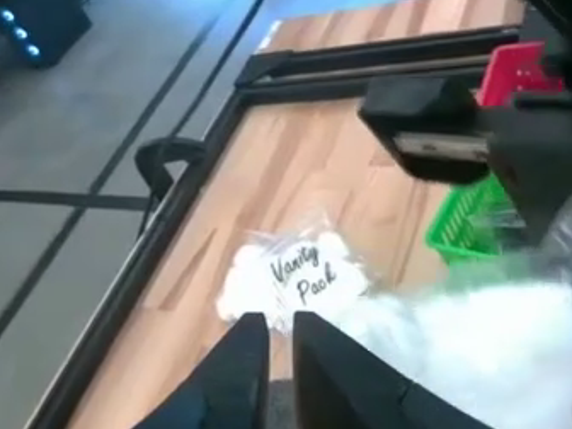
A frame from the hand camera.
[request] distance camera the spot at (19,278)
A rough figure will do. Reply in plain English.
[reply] Roughly 7 feet.
